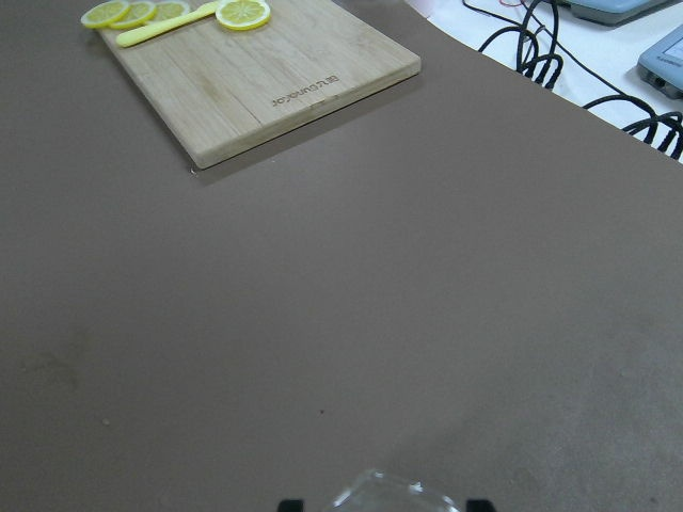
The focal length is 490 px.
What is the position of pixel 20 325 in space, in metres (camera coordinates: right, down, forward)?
(-0.216, 0.048, 0.329)

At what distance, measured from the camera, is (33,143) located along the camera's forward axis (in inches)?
17.88

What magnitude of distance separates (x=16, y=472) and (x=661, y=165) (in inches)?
19.18

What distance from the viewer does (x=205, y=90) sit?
18.26 inches

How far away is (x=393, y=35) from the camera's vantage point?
53.5 cm

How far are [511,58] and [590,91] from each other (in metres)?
0.12

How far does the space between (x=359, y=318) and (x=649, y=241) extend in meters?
0.21

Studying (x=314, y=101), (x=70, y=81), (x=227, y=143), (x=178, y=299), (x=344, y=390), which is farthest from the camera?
(x=70, y=81)

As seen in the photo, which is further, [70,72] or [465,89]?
[70,72]

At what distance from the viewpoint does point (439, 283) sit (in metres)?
0.33

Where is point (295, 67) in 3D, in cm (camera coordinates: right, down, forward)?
(-4.6, -18.2, 48.0)

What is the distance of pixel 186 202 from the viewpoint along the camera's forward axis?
0.40 m

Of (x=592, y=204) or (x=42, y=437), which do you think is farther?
(x=592, y=204)

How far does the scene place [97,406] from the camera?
291 millimetres

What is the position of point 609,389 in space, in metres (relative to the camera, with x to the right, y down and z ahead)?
(0.152, 0.077, 0.280)

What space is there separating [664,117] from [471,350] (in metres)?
0.32

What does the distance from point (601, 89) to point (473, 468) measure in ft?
1.81

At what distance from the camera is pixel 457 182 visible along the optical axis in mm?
392

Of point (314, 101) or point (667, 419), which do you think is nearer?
point (667, 419)

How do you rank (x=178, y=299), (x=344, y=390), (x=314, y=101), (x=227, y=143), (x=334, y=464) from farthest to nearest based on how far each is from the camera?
(x=314, y=101), (x=227, y=143), (x=178, y=299), (x=344, y=390), (x=334, y=464)

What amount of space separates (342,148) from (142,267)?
18.9 centimetres

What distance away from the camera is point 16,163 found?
43.7 centimetres

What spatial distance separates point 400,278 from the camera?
33.6 centimetres
